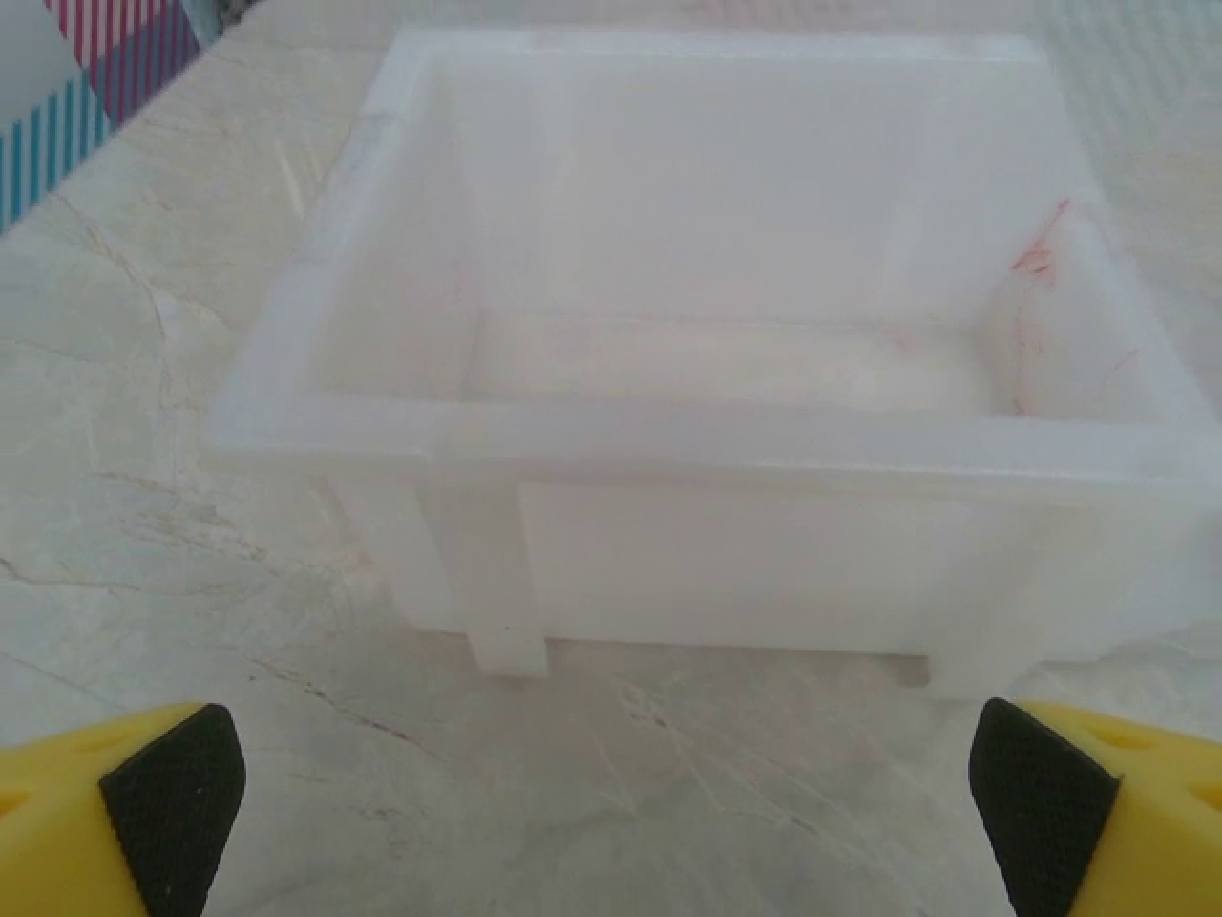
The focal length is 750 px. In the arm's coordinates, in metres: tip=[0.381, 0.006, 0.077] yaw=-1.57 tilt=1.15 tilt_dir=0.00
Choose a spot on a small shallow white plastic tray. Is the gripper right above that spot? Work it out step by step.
Small shallow white plastic tray: pixel (659, 339)
Where the gripper would land: (602, 854)
Gap right in the image: about 0.018 m
Gap up in the image: about 0.136 m
Image right, in the arm's axes = (cos(yaw), sin(yaw)) = (cos(-1.57), sin(-1.57)) = (0.001, -1.000)
Image up, in the arm's axes = (-sin(yaw), cos(yaw)) = (1.000, 0.001)
Move = gap right * image right + gap up * image up = 0.018 * (0.001, -1.000) + 0.136 * (1.000, 0.001) = (0.136, -0.018) m
Goal = tip + move = (0.381, 0.006) + (0.136, -0.018) = (0.517, -0.012) m
Length of the move = sqrt(0.136^2 + (-0.018)^2) = 0.137 m
Lined up (within 0.02 m)? 0.137 >= 0.02, so no
